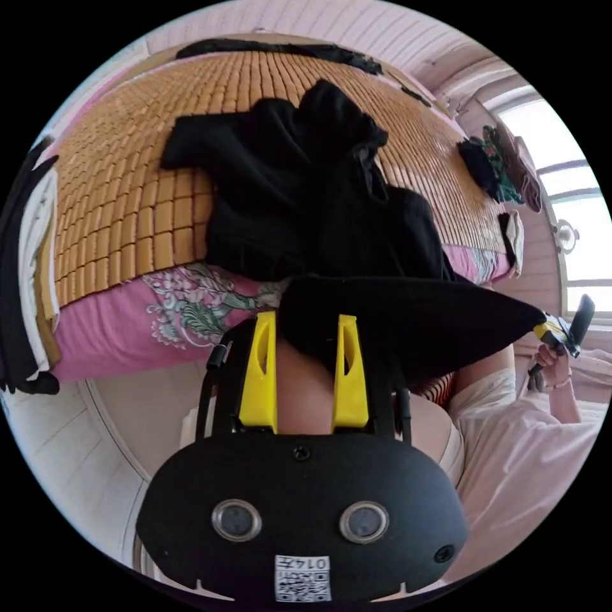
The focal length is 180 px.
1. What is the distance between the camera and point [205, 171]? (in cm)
17.4cm
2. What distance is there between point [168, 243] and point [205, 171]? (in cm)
11.2cm
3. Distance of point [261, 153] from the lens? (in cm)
18.0cm
